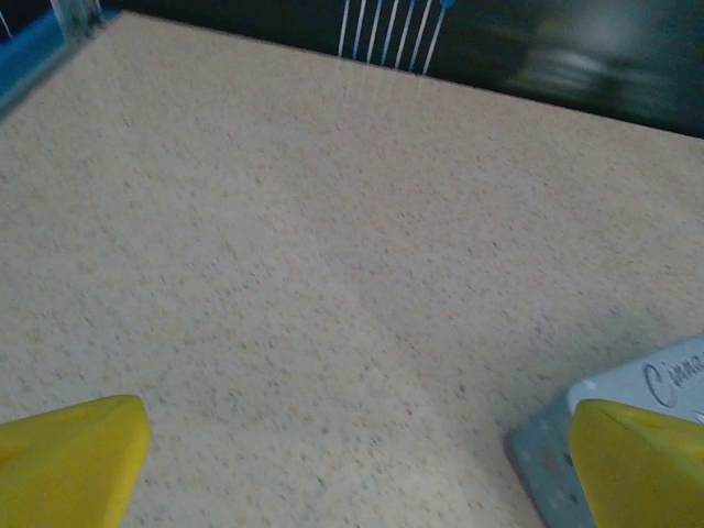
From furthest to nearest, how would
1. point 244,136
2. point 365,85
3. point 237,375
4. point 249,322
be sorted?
point 365,85 > point 244,136 > point 249,322 > point 237,375

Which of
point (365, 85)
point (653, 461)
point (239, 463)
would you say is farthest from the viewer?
point (365, 85)

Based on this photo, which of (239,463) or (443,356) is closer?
(239,463)

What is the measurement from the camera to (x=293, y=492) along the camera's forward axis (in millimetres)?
227

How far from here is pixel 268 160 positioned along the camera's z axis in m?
0.391

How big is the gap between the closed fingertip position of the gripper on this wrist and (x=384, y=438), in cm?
17.5

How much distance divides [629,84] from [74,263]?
2.112 feet

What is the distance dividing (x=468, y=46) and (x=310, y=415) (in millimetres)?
488

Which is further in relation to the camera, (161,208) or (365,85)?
(365,85)

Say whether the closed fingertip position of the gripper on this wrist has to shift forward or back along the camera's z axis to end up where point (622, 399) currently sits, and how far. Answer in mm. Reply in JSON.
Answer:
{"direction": "forward", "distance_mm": 115}

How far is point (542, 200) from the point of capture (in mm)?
422

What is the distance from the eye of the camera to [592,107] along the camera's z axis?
570 mm

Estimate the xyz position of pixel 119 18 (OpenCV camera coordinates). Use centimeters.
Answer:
(-28.1, -29.6, 51.2)

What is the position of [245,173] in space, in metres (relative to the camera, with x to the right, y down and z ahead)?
(-0.093, -0.079, 0.376)

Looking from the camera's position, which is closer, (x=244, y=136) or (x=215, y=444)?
(x=215, y=444)

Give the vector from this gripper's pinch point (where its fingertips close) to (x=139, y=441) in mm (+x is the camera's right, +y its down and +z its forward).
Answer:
(-47, 4, -3)

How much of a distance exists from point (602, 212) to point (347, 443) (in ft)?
1.140

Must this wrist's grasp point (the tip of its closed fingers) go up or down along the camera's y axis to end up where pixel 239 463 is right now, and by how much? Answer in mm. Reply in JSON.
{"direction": "down", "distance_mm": 75}

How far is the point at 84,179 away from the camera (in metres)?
0.340

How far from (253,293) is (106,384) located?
0.104 metres

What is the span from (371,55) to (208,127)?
0.836 feet

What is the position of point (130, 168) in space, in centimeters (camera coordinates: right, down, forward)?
(-18.6, -7.9, 35.6)

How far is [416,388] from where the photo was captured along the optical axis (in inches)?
10.85

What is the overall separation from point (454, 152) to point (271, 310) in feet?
0.884

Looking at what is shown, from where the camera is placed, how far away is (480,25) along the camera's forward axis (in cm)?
51.3

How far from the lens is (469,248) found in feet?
1.192

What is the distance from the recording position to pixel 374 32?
1.727ft
